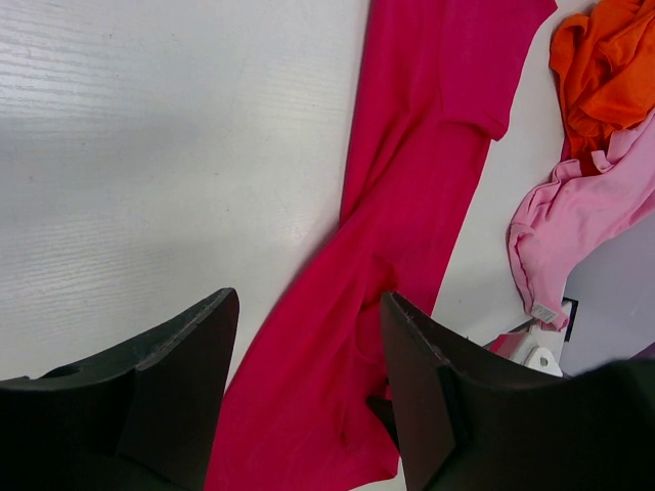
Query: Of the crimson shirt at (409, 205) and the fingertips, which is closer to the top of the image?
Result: The crimson shirt at (409, 205) is closer to the top edge than the fingertips.
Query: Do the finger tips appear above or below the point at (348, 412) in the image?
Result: In the image, the finger tips are above the point at (348, 412).
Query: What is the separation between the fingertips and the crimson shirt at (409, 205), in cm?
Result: My estimate: 26.6 cm.
